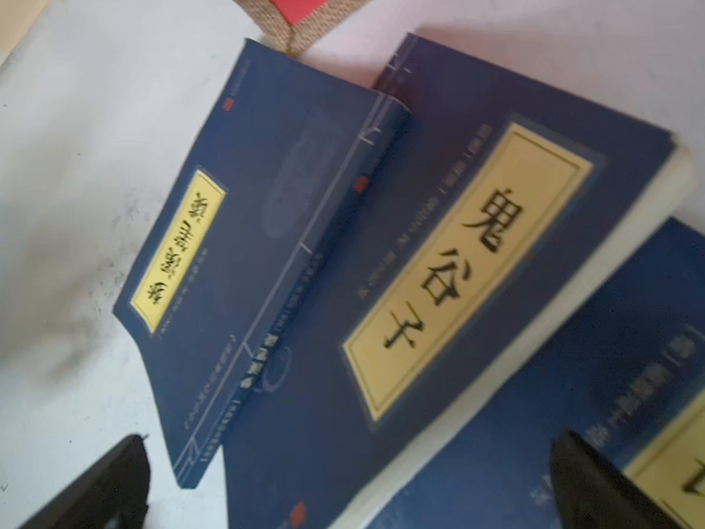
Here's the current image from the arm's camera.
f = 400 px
Can you tell me whether the book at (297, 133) is more than 30 cm from the gripper's fingertips in a straight line? no
Which side of the book is the yellow label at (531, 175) on in the image, left or right? right
The yellow label stays put while the book is moved to it. Is that move closer to the camera or farther from the camera? closer
